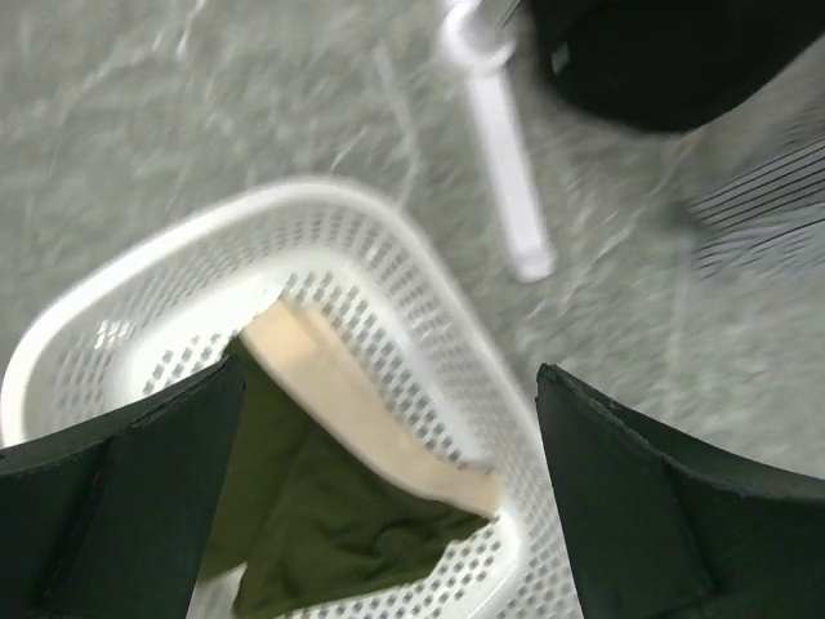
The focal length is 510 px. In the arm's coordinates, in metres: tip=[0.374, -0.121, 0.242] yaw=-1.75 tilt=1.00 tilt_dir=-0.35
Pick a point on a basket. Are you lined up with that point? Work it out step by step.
Basket: pixel (325, 244)
Spot straight below the gripper: (327, 365)
Error right in the picture: about -0.005 m
Error up in the picture: about 0.082 m
Picture right, in the arm's axes = (cos(yaw), sin(yaw)) = (cos(-1.75), sin(-1.75)) = (-0.178, -0.984)
Picture up, in the arm's axes = (-sin(yaw), cos(yaw)) = (0.984, -0.178)
Move = error right * picture right + error up * picture up = -0.005 * (-0.178, -0.984) + 0.082 * (0.984, -0.178) = (0.082, -0.010) m
Goal = tip + move = (0.374, -0.121) + (0.082, -0.010) = (0.456, -0.131) m
Distance to move = sqrt(0.082^2 + (-0.010)^2) = 0.083 m
Lined up (within 0.02 m)? 0.083 >= 0.02, so no
